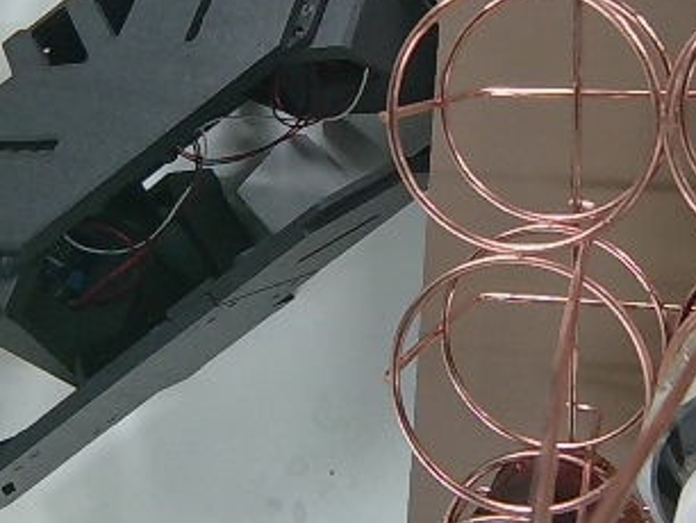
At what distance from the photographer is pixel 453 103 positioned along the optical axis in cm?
50.4

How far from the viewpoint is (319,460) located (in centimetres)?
68.0

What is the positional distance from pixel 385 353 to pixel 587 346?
7.30 inches

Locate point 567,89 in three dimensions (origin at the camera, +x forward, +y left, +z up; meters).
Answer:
(0.474, -0.100, 0.078)

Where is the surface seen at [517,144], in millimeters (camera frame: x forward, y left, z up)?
(495, -80, 55)

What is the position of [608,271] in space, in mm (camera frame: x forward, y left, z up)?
(485, -121, -5)

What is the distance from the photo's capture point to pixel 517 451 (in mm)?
507

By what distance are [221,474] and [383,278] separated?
17.4 cm

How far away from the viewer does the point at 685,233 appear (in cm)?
46.8

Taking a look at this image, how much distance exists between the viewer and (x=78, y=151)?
1.739 ft

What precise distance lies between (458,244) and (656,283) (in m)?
0.097

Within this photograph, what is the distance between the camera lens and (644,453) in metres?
0.302

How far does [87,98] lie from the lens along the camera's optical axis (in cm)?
54.4

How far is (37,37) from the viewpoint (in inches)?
23.39

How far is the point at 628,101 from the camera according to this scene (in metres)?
0.471
